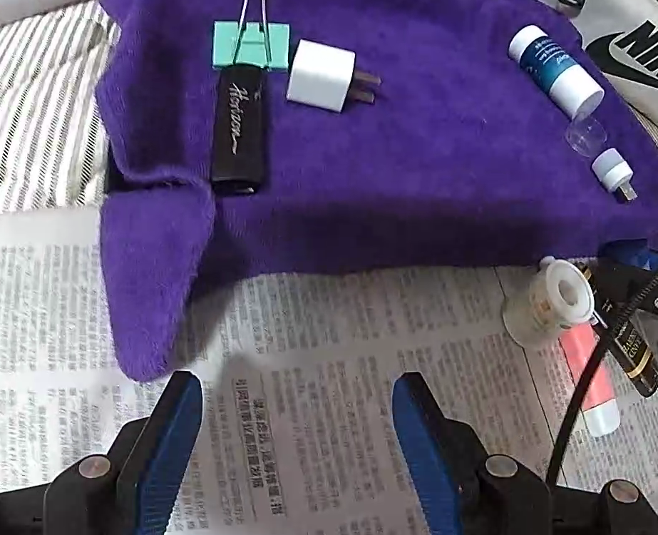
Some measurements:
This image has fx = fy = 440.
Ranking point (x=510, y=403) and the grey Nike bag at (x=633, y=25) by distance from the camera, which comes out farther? grey Nike bag at (x=633, y=25)
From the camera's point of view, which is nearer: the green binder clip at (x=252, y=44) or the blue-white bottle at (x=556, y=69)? green binder clip
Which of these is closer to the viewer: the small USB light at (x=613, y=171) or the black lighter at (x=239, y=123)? black lighter
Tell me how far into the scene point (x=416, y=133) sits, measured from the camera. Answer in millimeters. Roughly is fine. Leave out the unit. 221
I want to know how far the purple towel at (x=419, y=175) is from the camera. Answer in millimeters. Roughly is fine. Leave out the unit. 205
